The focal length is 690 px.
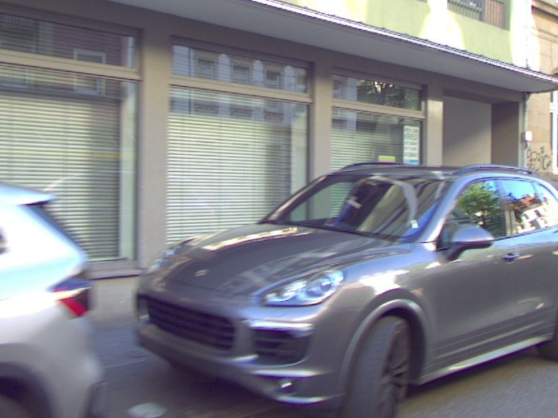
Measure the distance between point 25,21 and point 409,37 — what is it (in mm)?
5004

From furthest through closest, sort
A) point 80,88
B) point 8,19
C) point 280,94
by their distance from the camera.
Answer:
point 280,94, point 80,88, point 8,19

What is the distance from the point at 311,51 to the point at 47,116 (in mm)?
3842

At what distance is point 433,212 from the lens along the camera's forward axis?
16.9 ft

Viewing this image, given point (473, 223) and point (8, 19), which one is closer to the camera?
point (473, 223)

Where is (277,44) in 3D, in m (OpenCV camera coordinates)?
(-0.03, -2.08, 8.95)

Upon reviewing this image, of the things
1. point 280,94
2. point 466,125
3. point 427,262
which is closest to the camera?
point 427,262

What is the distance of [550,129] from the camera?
16639 mm

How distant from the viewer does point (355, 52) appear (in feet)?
33.1

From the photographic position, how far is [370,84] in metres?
11.2

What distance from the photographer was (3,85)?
6.76 metres

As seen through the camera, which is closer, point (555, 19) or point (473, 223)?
point (473, 223)

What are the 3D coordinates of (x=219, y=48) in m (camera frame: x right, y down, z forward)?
(-0.73, -1.88, 8.27)

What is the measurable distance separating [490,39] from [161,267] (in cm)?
1000

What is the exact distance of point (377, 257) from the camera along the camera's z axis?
4326 mm

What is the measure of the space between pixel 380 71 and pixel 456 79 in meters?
2.15

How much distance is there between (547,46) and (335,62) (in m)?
7.06

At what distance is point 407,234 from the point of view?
16.0 feet

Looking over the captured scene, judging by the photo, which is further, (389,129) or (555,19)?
(555,19)

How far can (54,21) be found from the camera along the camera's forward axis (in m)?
6.71

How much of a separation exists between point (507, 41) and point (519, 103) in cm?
129

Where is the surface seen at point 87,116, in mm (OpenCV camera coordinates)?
(-2161, -996, 7519)

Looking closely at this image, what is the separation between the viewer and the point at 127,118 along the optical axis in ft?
25.3
